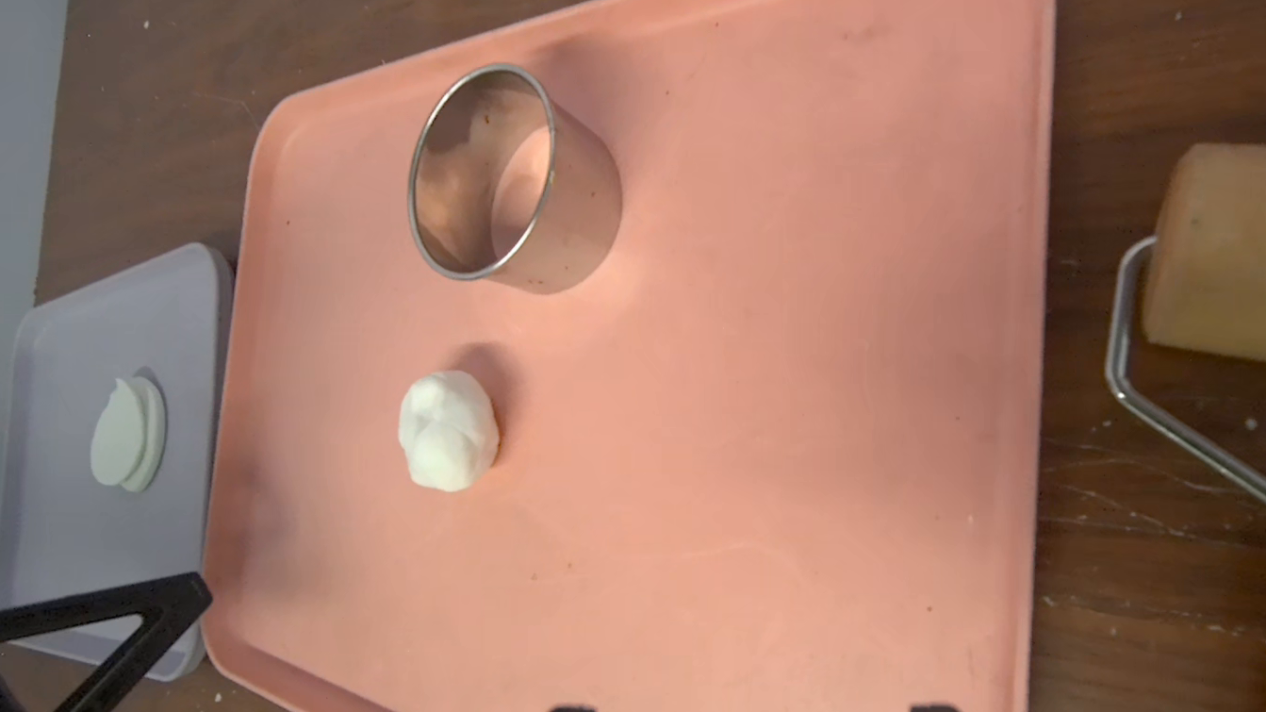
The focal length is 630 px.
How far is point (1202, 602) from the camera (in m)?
0.15
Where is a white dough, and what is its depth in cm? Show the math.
Pixel: (443, 421)
Edge pixels: (401, 444), (494, 419)
Apparent size = sqrt((494 - 401)**2 + (444 - 419)**2) = 96 px
Physical size ~ 3.7 cm
Depth = focal length * physical size / apparent size = 630 * 3.7 / 96 = 24.3 cm
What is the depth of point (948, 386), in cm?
17.9
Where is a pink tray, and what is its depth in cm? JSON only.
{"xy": [732, 554], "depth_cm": 20.4}
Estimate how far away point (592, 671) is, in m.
0.22
